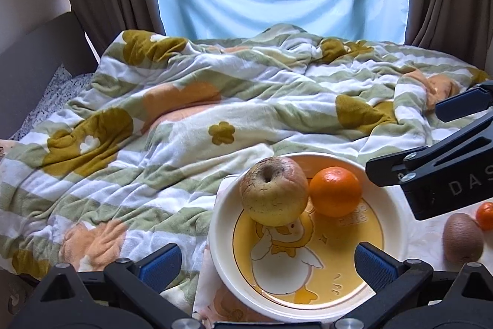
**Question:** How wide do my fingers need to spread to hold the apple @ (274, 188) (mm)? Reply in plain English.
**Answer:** The real width of the apple @ (274, 188) is roughly 67 mm.

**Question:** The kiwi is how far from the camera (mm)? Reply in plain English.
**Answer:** Seen from the camera, the kiwi lies at a depth of 228 mm.

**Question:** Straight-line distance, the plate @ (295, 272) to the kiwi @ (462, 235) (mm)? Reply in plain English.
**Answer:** Straight-line distance, the plate @ (295, 272) to the kiwi @ (462, 235): 178 mm.

